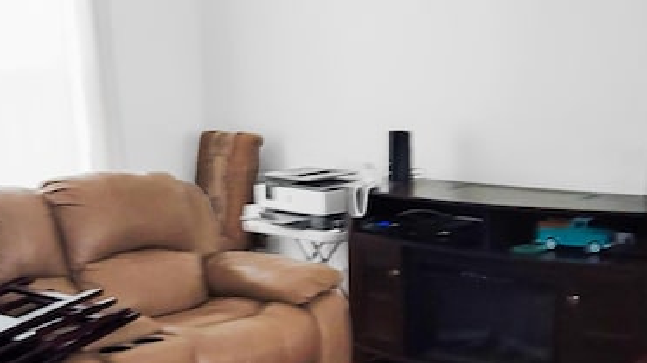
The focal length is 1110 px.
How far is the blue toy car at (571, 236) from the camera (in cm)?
403.9
